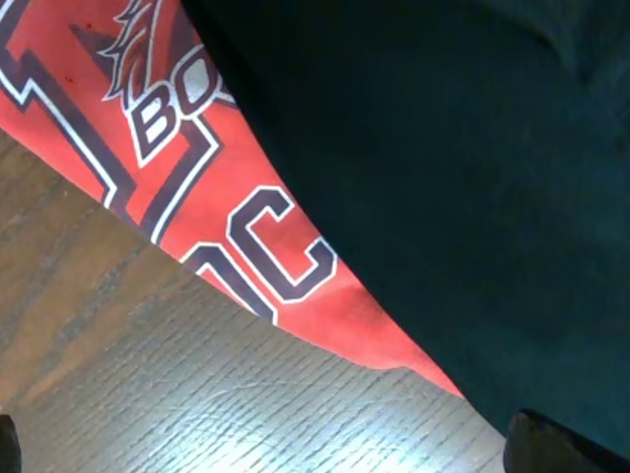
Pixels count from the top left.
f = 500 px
Looking down the gripper's axis, the fingertips are behind the red T-shirt at (80, 121) by thirteen centimetres.
Measured left/right from the fingertips, the red T-shirt at (80, 121) sits seven centimetres to the left.
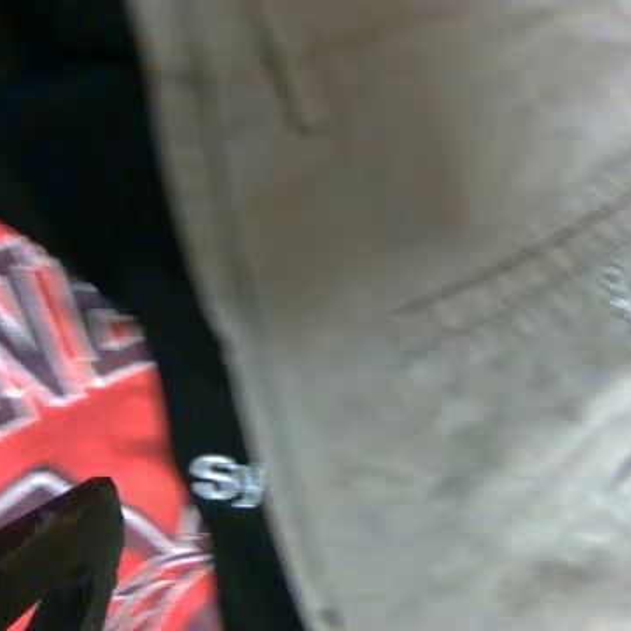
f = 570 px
Looking down the gripper's axis, the fingertips are behind the black garment at (18, 121) by six centimetres.
Measured left/right from the fingertips, the black garment at (18, 121) sits eight centimetres to the left.
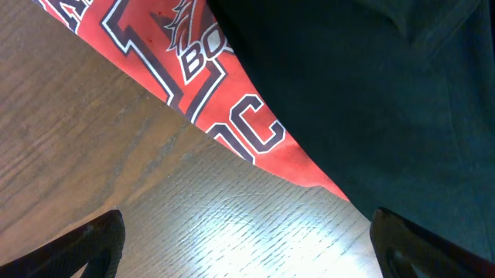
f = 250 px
Looking down the gripper's axis, the fingertips are behind the black trousers at (371, 85) by thirteen centimetres.
Measured left/right from the fingertips, the black trousers at (371, 85) sits ten centimetres to the right.
